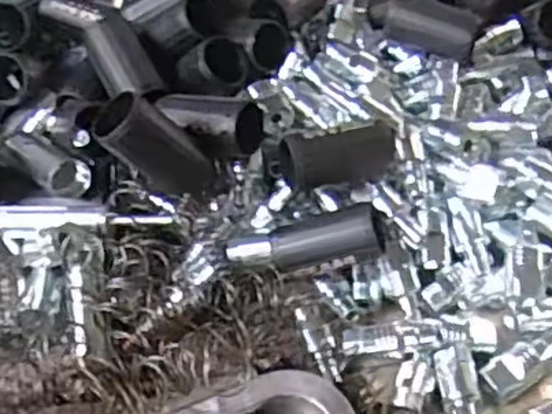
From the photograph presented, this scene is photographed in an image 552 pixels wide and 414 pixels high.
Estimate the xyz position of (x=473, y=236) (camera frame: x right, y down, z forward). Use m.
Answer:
(0.118, 0.018, 0.460)

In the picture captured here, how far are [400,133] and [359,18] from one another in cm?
13.4

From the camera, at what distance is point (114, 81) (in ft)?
1.565

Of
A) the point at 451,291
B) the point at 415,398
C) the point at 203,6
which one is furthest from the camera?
the point at 203,6

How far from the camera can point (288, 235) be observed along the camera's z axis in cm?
43.8

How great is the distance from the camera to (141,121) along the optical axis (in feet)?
1.359

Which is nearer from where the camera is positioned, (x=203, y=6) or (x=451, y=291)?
(x=451, y=291)

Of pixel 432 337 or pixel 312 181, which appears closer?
pixel 432 337

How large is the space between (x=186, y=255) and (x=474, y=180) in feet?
0.580

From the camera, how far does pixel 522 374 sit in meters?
0.413

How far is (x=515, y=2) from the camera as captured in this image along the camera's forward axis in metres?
0.640

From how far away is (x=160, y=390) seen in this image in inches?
15.86

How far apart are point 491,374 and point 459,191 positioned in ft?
0.373

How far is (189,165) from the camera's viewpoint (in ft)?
1.462

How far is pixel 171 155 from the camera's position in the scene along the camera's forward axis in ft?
1.428

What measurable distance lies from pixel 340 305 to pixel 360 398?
6.3 cm

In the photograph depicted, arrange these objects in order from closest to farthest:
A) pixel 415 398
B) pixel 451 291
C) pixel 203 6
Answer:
1. pixel 415 398
2. pixel 451 291
3. pixel 203 6

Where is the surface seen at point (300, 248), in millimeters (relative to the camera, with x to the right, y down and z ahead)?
(14, 24, 435)

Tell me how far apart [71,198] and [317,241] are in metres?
0.146

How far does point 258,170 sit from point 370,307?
0.356ft

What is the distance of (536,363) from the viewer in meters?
0.418

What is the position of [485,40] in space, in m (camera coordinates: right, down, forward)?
(0.155, -0.123, 0.566)
